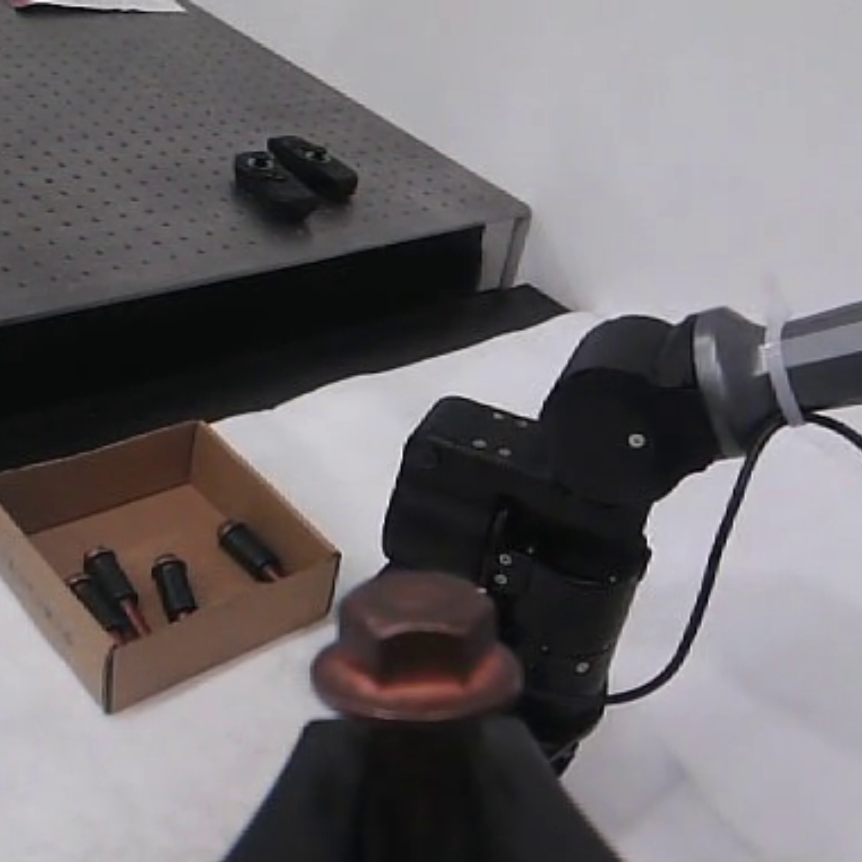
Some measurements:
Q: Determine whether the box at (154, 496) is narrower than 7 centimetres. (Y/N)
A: N
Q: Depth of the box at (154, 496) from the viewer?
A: It's about 0.728 metres away.
